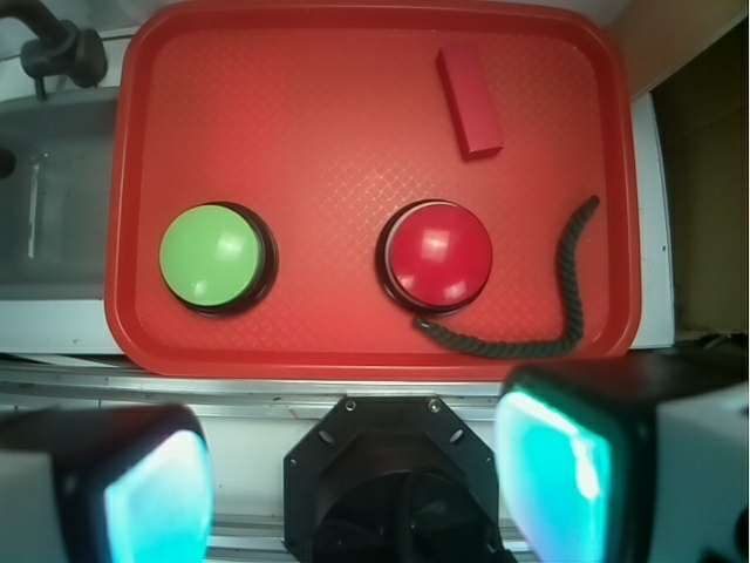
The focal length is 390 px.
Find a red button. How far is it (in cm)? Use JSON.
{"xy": [441, 257], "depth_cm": 25.2}
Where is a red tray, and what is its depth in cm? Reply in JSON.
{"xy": [316, 94], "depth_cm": 29.5}
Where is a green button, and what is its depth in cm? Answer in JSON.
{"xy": [211, 257], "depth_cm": 25.5}
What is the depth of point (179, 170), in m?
0.291
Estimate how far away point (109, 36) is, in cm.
30.1
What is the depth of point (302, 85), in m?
0.296
